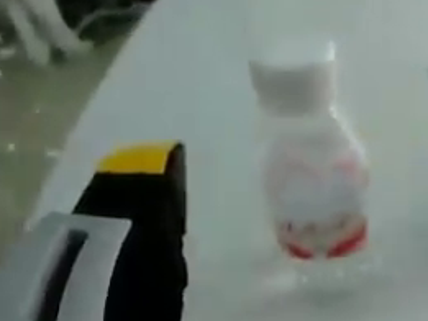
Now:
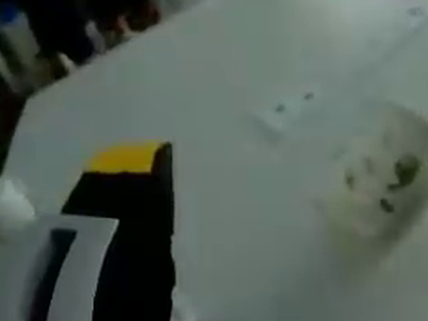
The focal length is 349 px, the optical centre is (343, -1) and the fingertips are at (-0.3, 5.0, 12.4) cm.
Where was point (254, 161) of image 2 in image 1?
[425, 105]
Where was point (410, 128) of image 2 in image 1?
out of view
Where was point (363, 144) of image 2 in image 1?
out of view
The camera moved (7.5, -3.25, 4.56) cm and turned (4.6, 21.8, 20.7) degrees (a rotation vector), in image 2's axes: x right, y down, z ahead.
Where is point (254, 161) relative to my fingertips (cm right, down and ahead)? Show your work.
Same point in image 1: (425, 105)
Lens distortion: too large to triangulate
Estimated depth ≈ 29.4 cm
Right of the camera ≈ -8.3 cm
Down from the camera ≈ 15.2 cm
From the fingertips = (right, down, depth) - fingertips = (-8.3, 15.2, 29.4) - (-0.3, 5.0, 12.4) = (-8.0, 10.2, 17.0) cm
Between the fingers? no
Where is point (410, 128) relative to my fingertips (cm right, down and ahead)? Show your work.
Same point in image 1: out of view, so can't triangulate
Estimated depth ≈ 21.4 cm
Right of the camera ≈ 4.4 cm
Down from the camera ≈ 8.4 cm
From the fingertips = (right, down, depth) - fingertips = (4.4, 8.4, 21.4) - (-0.3, 5.0, 12.4) = (4.7, 3.4, 9.0) cm
Between the fingers? no
